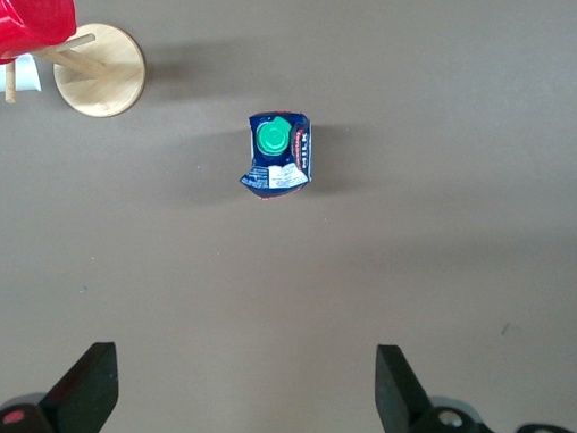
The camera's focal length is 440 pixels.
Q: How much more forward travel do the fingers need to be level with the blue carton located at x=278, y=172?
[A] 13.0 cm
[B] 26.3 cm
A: B
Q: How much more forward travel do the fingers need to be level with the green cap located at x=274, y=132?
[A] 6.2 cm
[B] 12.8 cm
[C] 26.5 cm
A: C
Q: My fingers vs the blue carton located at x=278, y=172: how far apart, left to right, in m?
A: Right 0.015 m.
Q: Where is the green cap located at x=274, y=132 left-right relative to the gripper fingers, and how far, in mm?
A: Right 10 mm.
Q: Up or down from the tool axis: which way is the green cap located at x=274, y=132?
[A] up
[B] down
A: A
